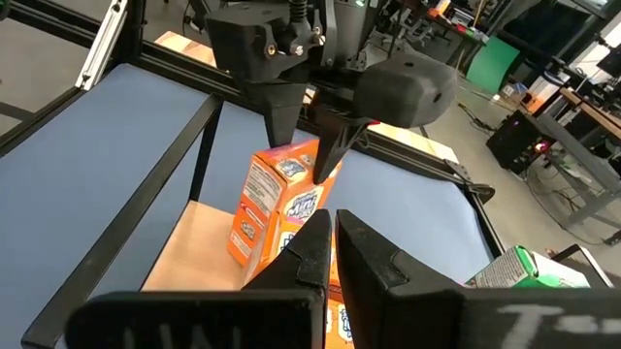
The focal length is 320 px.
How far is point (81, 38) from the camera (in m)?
0.54
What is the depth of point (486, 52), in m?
4.57
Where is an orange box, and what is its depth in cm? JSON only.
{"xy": [283, 198], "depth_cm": 23.2}
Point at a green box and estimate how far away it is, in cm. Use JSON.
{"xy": [520, 269], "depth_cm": 29.4}
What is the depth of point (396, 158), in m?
0.67
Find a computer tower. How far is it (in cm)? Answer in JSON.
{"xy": [518, 142], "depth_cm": 321.4}
